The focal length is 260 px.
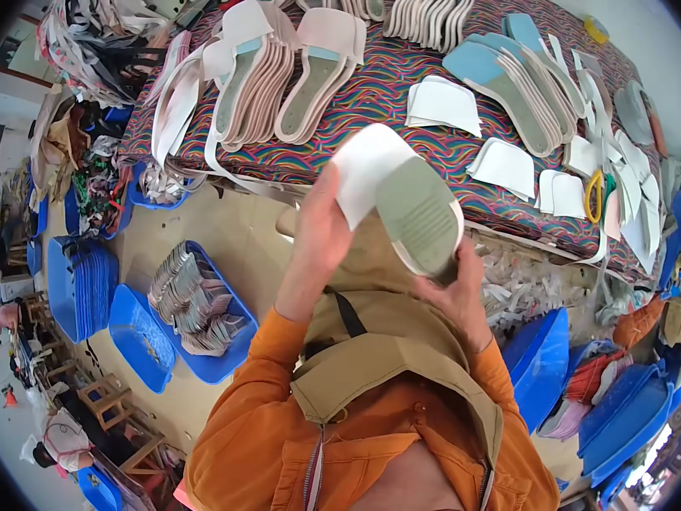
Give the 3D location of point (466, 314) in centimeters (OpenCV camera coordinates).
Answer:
(16.4, 7.7, 30.8)

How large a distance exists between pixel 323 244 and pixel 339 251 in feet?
0.073

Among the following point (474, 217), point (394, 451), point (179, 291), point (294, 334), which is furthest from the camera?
point (179, 291)

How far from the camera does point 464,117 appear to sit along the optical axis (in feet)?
1.132

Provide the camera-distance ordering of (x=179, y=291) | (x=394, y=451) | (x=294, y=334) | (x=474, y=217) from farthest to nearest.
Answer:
(x=179, y=291), (x=474, y=217), (x=294, y=334), (x=394, y=451)

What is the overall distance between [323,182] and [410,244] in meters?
0.111

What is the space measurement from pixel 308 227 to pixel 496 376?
0.358m

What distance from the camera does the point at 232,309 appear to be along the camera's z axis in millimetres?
1135

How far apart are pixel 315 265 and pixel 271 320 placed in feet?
0.376

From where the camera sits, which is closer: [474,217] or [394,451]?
[394,451]

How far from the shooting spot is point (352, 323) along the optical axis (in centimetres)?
39.7

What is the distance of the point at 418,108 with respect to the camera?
354 millimetres

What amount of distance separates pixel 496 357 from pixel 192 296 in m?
1.073

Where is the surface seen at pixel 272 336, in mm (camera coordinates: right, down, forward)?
(-95, 114, 347)

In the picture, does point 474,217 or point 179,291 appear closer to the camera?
point 474,217

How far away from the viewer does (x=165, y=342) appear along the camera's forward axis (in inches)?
51.62

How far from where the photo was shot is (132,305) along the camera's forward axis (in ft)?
4.340

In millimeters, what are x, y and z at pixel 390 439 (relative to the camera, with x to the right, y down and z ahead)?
(36, 136, 156)

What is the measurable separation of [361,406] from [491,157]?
1.276ft

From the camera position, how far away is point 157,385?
1.339 metres

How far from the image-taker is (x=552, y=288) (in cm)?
97.5

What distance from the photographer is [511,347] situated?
855mm

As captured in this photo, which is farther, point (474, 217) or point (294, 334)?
point (474, 217)
